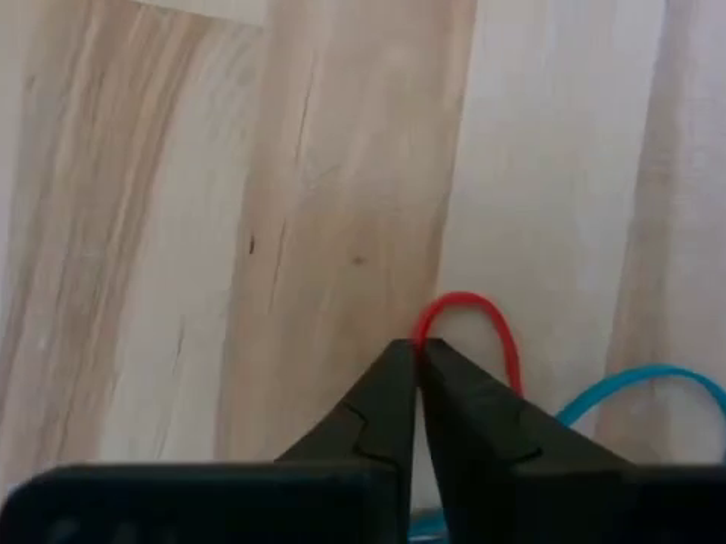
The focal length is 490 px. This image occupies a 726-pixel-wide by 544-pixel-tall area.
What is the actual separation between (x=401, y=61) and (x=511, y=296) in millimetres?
55

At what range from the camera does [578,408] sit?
10.7cm

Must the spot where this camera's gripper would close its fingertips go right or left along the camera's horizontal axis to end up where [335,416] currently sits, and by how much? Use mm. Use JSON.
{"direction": "left", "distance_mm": 17}

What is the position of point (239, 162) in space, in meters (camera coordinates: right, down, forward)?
(-0.025, -0.023, 0.102)

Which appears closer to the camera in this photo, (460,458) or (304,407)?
(460,458)

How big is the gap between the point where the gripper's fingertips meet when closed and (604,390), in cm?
4.3

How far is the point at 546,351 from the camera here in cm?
10.8

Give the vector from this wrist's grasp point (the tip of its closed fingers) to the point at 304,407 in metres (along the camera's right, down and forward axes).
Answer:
(-0.025, 0.009, -0.002)

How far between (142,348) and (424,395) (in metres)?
0.060

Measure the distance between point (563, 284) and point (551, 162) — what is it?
2.7 centimetres

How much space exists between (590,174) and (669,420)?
6.0cm

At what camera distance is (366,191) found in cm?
10.4

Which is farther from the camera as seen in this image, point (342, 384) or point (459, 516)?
point (342, 384)

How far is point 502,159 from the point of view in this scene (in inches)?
4.10

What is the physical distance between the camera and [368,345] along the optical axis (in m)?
0.107

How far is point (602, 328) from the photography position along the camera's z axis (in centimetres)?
10.8

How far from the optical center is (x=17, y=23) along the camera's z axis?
0.098 meters

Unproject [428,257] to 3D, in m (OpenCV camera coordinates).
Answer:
(0.014, -0.003, 0.106)

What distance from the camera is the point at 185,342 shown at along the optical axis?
105 millimetres

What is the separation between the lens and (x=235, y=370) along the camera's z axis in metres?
0.106

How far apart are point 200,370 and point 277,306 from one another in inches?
0.86

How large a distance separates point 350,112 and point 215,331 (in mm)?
54

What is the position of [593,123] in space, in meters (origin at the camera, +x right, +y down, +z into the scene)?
(0.050, -0.032, 0.104)

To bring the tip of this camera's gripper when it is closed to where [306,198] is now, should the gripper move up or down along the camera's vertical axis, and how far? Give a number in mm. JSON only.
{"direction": "up", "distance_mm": 36}

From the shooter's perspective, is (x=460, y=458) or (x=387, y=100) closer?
(x=460, y=458)
